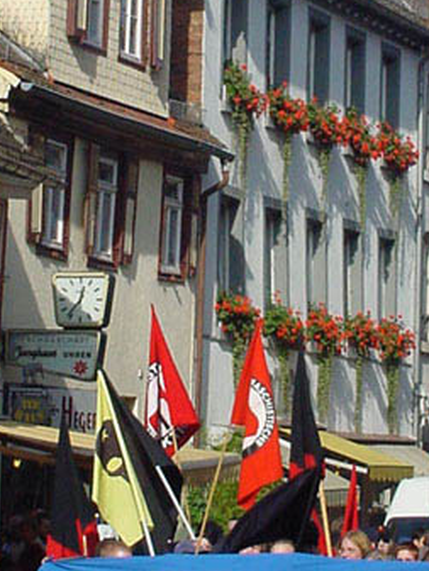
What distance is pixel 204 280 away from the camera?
33476 mm

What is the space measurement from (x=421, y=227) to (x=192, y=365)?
10101mm

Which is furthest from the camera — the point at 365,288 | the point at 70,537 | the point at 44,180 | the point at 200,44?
the point at 365,288

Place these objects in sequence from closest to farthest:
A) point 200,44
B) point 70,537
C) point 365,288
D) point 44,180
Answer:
point 70,537, point 44,180, point 200,44, point 365,288

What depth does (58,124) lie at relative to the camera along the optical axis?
2939 centimetres

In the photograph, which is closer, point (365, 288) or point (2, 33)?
point (2, 33)

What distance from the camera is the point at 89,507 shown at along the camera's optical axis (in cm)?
1788

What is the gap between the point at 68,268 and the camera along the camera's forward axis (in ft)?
97.2

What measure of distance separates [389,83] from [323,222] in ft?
13.8

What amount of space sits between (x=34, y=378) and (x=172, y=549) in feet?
38.5

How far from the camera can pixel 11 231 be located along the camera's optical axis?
93.8 ft

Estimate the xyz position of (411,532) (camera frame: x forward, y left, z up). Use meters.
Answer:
(28.81, -2.23, -2.80)

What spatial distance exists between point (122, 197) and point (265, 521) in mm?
14980

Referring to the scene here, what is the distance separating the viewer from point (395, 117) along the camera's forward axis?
41.0 metres

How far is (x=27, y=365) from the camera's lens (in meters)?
28.3

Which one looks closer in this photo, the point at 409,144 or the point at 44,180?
the point at 44,180

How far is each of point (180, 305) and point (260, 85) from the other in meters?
4.32

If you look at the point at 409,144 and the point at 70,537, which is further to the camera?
the point at 409,144

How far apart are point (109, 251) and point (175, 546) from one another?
14117mm

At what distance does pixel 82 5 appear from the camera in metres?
30.0

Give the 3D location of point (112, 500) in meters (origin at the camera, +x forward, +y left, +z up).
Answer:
(16.78, 0.67, -1.42)

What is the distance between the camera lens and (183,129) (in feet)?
107

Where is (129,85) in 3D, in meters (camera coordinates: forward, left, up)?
(31.34, 1.05, 2.47)
